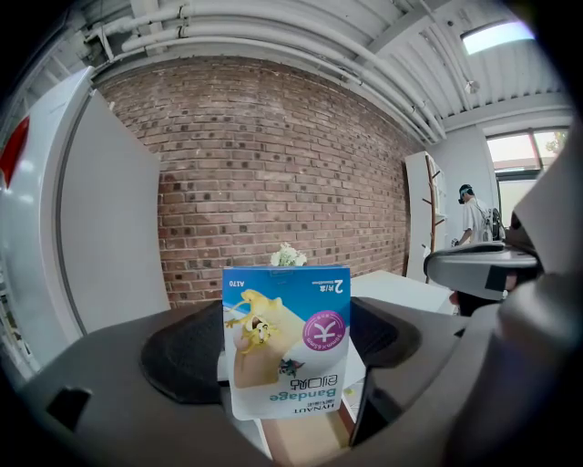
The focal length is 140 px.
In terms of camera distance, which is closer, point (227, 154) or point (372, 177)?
point (227, 154)

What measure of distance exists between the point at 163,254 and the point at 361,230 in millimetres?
1265

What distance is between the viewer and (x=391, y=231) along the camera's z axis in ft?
3.702

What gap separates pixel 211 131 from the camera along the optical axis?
59.0cm

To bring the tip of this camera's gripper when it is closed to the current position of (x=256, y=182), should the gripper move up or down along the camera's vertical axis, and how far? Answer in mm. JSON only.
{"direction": "up", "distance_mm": 318}

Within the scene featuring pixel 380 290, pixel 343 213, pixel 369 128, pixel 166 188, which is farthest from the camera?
pixel 369 128

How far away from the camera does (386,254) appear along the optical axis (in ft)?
3.675

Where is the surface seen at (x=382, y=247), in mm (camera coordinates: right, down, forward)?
(829, 136, 1087)

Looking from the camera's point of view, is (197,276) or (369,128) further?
(369,128)

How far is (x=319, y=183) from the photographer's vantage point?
2.717 ft

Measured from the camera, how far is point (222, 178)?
0.636m

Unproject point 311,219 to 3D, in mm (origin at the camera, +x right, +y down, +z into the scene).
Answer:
(138, -79, 823)

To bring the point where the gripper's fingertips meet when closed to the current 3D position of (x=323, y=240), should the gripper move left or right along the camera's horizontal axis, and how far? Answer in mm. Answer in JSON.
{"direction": "right", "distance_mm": 213}

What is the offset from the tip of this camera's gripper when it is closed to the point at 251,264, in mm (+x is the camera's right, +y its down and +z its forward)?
(-209, 116, 601)

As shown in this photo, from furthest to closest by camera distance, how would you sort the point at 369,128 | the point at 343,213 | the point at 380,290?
the point at 369,128, the point at 343,213, the point at 380,290

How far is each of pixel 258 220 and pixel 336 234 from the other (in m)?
0.521

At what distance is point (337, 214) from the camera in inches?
34.95

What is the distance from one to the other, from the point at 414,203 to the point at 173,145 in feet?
6.560

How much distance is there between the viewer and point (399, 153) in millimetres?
1187

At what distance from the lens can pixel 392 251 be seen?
1.151m

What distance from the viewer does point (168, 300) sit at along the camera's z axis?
0.508 meters

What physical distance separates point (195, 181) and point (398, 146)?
78.06 inches

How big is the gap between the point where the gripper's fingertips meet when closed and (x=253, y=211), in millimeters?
644

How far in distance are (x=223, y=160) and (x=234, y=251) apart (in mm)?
482

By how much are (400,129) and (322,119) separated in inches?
54.02

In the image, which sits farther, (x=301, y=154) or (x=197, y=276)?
(x=301, y=154)

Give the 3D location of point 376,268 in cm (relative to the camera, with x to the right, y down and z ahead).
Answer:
(77.3, 32.1, 107.5)
